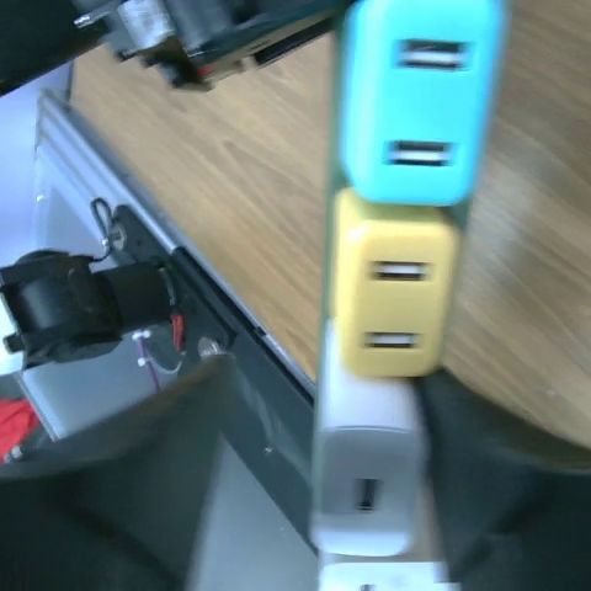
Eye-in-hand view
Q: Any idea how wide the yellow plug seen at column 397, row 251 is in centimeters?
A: 2.7cm
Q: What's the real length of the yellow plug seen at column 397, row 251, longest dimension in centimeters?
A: 4.2cm
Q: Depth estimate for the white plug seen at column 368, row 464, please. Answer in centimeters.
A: 11.4cm
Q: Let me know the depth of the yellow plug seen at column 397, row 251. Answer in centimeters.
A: 10.4cm
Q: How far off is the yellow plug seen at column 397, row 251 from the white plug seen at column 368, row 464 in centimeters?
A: 5.0cm
